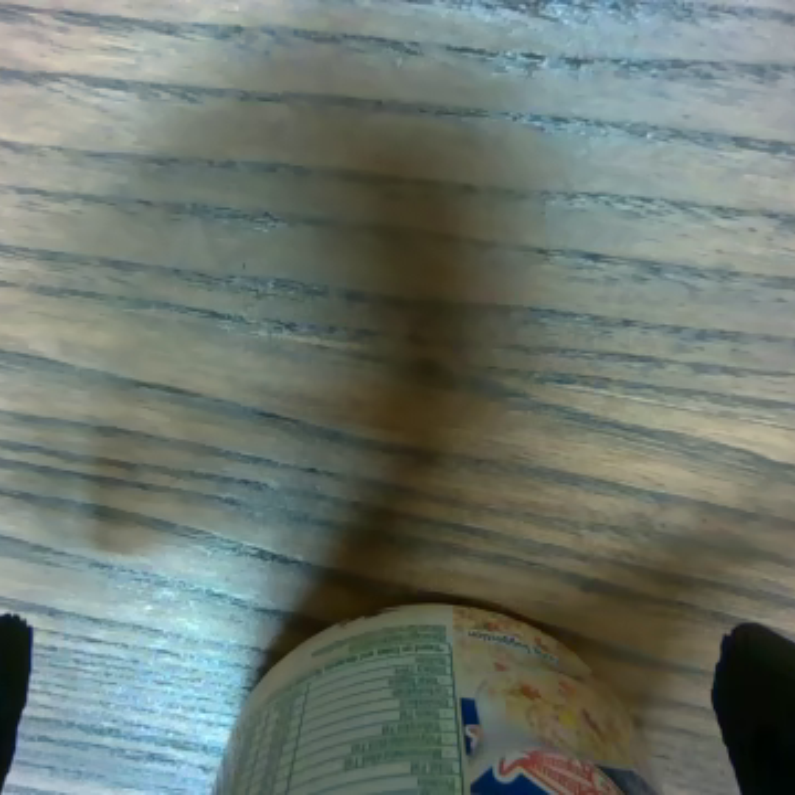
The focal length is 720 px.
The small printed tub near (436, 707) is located 0.011 meters from the end effector's fingertips.
